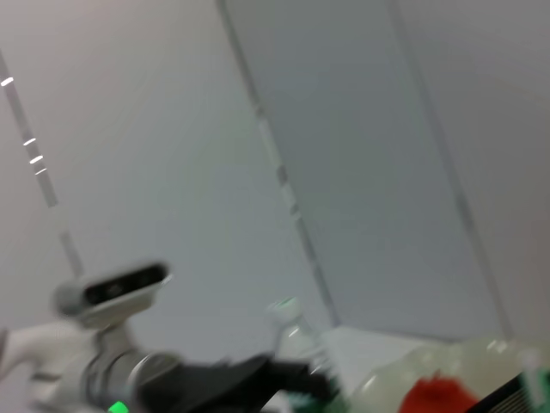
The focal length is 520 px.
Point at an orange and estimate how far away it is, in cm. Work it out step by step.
Pixel: (438, 397)
Edges: (408, 393), (470, 393)
Size in pixels = 470 - 408 = 62 px
True size ≈ 5.6 cm
Distance from the camera = focal length × true size / size in pixels = 520 × 5.6 / 62 = 47.0 cm
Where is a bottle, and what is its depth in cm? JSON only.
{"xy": [292, 323], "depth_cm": 51.7}
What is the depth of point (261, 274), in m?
0.974
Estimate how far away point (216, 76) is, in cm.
98.6
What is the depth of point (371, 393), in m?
0.565
